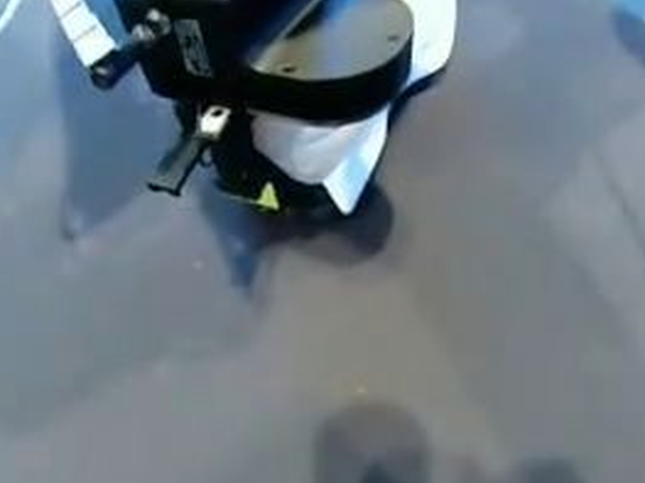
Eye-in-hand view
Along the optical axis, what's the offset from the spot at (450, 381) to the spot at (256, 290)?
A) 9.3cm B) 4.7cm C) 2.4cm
B
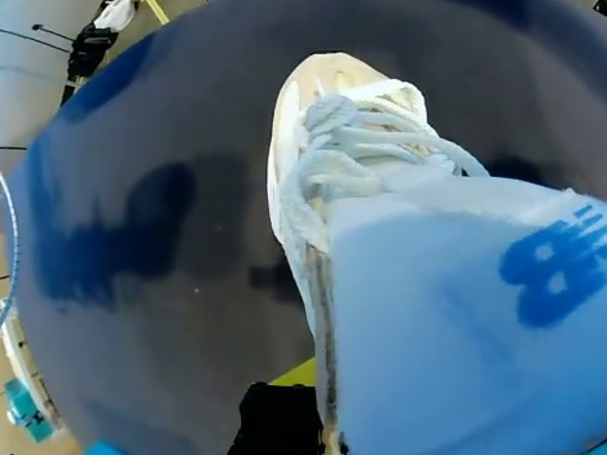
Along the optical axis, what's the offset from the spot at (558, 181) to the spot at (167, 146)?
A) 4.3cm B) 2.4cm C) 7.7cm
C
